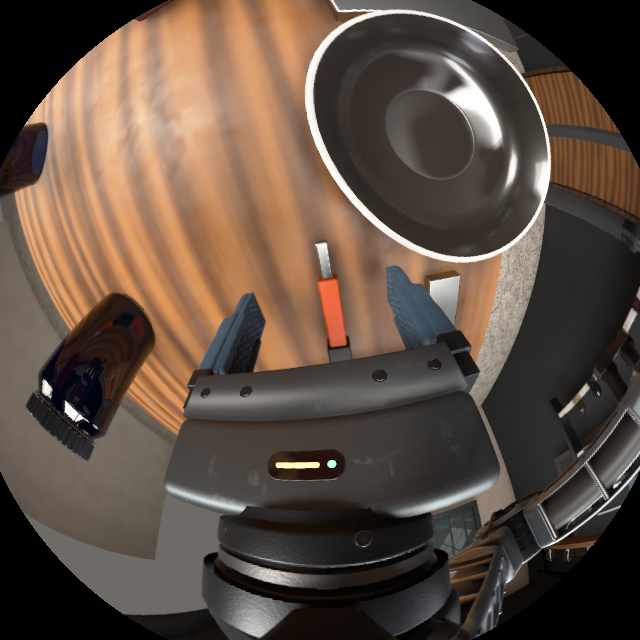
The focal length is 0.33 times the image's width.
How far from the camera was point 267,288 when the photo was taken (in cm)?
18.4

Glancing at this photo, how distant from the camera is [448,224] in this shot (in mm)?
128

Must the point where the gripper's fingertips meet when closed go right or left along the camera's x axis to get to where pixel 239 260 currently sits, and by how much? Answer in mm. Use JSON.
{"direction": "left", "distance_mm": 69}

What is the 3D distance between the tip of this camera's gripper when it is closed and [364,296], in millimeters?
54

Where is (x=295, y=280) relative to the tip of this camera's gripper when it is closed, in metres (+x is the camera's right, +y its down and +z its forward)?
(-0.022, -0.016, 0.027)

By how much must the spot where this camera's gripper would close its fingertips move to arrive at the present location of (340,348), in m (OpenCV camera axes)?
(0.018, 0.044, 0.041)

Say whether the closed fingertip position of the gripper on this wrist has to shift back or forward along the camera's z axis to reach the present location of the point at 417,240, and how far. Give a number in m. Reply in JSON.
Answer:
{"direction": "back", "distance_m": 0.038}

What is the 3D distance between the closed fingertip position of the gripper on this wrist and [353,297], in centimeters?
4.8

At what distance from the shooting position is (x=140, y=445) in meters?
2.67

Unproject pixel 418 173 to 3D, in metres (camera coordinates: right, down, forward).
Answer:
(0.071, -0.106, 0.118)

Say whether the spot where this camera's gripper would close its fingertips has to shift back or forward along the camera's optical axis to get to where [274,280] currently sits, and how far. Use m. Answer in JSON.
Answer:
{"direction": "forward", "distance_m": 0.027}

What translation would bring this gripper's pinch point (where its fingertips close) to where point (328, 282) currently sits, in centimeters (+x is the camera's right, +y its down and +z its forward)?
(0.5, -1.1, 1.1)

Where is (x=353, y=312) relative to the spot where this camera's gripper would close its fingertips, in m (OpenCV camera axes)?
(0.031, 0.011, 0.048)

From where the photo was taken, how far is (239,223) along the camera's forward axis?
14.8 centimetres

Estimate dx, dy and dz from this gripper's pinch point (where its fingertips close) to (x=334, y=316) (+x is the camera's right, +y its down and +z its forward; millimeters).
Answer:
(11, 15, 27)

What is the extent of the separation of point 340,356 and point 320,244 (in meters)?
0.10

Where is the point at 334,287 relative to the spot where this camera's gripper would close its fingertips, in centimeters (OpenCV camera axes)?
(1.0, -0.8, 1.3)

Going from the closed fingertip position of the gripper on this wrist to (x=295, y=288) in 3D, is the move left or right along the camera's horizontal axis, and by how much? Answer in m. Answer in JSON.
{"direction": "left", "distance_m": 0.023}
